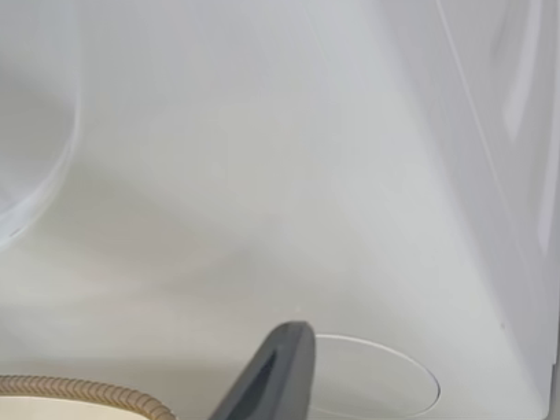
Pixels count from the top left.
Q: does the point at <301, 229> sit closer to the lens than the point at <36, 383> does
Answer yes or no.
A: yes
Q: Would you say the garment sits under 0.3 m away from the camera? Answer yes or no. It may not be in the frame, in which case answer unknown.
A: unknown
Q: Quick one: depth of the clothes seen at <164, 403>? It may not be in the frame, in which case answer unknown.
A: unknown
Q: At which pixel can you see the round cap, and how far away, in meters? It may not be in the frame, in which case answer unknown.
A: <376, 378>, 0.356 m
